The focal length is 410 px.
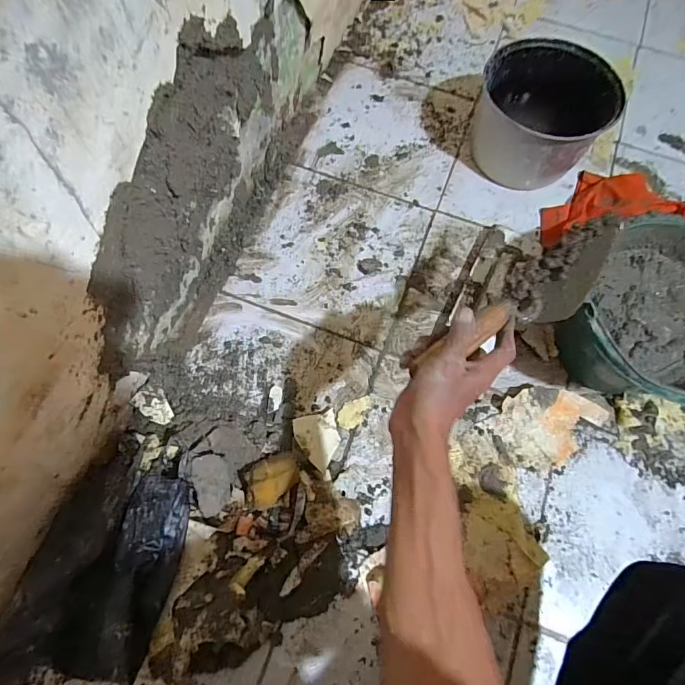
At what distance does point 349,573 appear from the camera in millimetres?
578

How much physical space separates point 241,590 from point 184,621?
2.96 inches

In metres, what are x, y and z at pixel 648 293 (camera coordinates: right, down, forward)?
(0.445, -0.071, 0.601)

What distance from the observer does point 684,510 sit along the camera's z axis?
0.62 m

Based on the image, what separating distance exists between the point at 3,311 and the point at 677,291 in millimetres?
826

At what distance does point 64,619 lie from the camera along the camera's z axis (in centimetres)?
44.3

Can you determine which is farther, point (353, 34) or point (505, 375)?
point (353, 34)

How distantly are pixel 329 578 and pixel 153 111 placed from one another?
0.61m

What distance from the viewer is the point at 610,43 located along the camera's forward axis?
0.94 metres

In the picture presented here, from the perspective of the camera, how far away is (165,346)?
669 mm

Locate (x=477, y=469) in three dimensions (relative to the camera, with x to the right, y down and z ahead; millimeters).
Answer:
(202, 190, 617)

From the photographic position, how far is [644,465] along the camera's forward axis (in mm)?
643

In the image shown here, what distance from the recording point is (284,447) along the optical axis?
0.63m

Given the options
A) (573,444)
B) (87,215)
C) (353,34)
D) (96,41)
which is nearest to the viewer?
(96,41)

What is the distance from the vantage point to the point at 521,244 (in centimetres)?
73.4

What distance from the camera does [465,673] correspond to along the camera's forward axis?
316mm

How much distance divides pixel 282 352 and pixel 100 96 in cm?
41.2

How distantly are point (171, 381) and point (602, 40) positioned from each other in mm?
1190

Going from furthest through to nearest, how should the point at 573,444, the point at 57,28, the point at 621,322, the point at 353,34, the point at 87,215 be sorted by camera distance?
the point at 353,34 > the point at 573,444 > the point at 621,322 > the point at 87,215 > the point at 57,28

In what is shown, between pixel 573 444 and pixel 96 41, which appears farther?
pixel 573 444

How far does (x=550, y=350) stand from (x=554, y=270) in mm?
242

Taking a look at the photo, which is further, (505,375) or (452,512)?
(505,375)

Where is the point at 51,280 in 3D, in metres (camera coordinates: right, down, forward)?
(-0.270, -0.058, 0.385)
